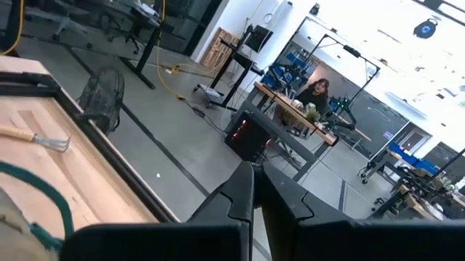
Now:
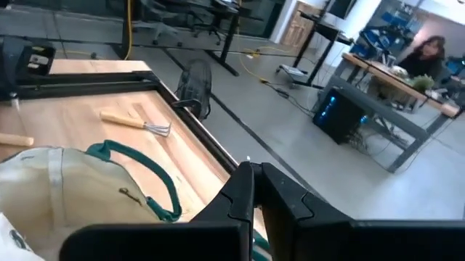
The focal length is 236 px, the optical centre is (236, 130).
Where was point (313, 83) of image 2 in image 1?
[228, 104]
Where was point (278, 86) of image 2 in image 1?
[195, 104]
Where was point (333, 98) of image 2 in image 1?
[244, 121]
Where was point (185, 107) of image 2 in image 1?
[90, 120]
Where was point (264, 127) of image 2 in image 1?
[178, 144]
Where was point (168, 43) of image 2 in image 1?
[74, 43]
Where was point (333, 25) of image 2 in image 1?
[248, 56]
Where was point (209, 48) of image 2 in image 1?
[125, 55]
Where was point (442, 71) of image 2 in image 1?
[326, 107]
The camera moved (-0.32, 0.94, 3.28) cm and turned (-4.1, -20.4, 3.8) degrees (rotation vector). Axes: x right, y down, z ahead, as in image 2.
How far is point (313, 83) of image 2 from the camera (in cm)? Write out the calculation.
In image 1: (228, 104)
Lens distortion: small
Corrected for the turn = (228, 104) rotated by (4.1, 20.4, -3.8) degrees = (313, 82)
Parallax in y = 82 - 83 = -1 px, too small to triangulate
Estimated depth ≈ 368.7 cm
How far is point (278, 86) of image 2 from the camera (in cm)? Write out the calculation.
In image 1: (195, 104)
Lens distortion: small
Corrected for the turn = (195, 104) rotated by (4.1, 20.4, -3.8) degrees = (278, 87)
Parallax in y = 87 - 86 = 1 px, too small to triangulate
Estimated depth ≈ 345.7 cm
